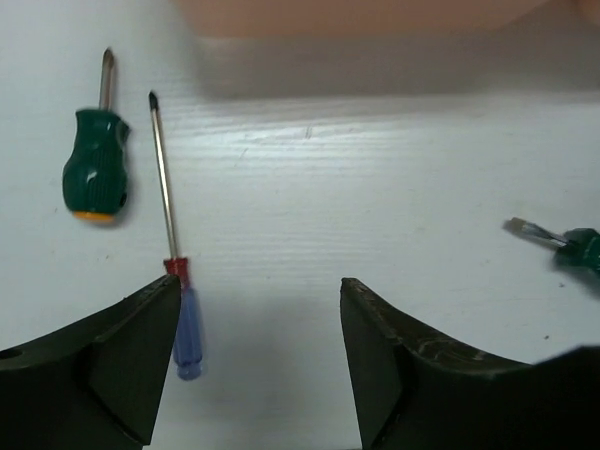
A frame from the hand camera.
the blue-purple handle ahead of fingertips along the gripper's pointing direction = 2.4cm
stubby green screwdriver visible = yes
